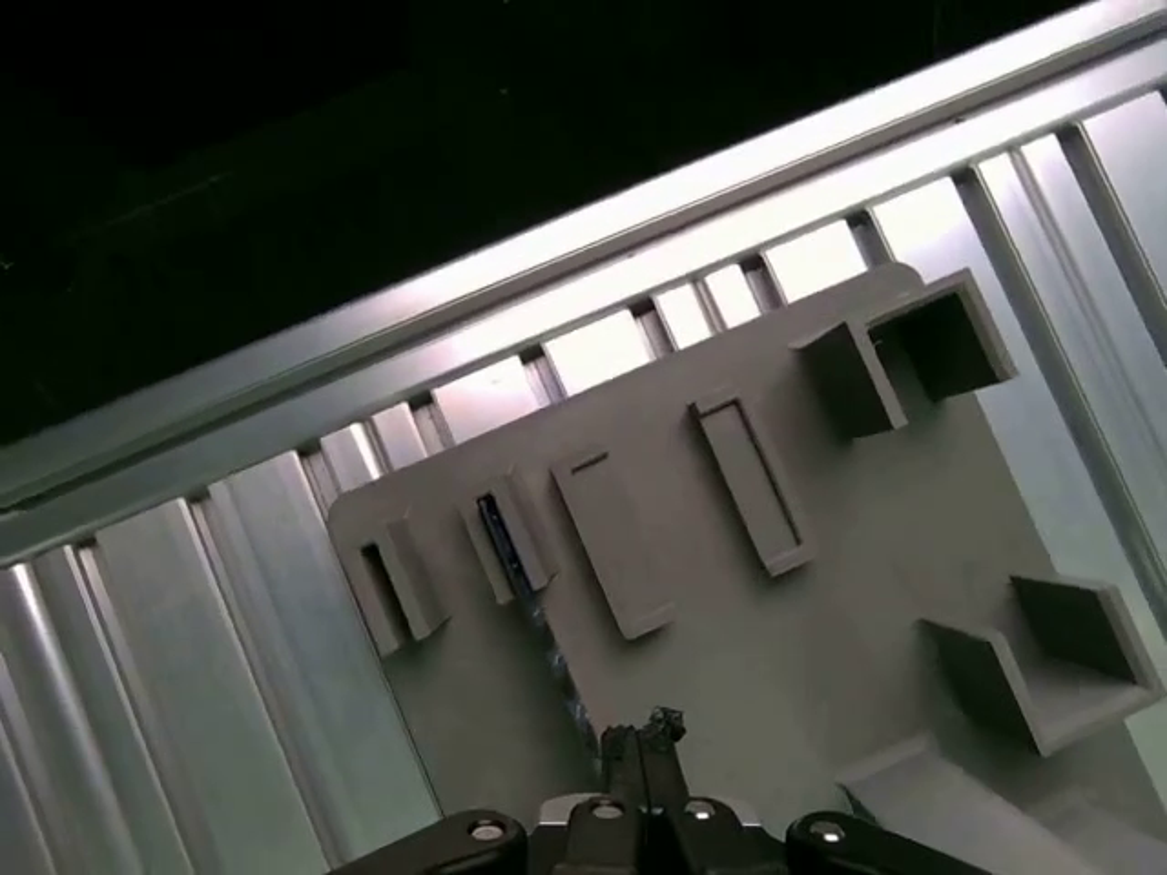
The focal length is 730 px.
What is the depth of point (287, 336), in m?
0.233
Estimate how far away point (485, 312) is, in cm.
24.0
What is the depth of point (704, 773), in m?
0.224
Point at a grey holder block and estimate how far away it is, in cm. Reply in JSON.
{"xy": [1067, 673], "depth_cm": 20.9}
